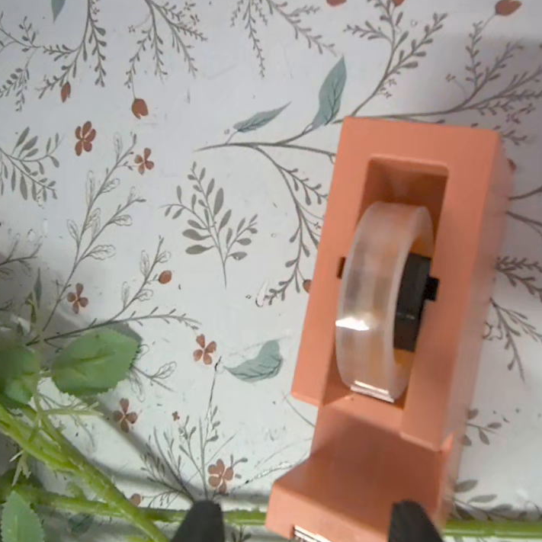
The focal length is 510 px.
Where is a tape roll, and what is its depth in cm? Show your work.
Pixel: (396, 226)
Opposite edges: (363, 393), (398, 203)
Size in the image = sqrt((398 - 363)^2 + (393 - 203)^2) = 193 px
Real size ≈ 4.8 cm
Depth = focal length * real size / size in the image = 510 * 4.8 / 193 = 12.7 cm
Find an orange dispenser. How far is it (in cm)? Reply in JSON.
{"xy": [421, 179], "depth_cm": 14.4}
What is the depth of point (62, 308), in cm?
27.2
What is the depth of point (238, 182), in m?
0.230
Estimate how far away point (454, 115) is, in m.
0.191
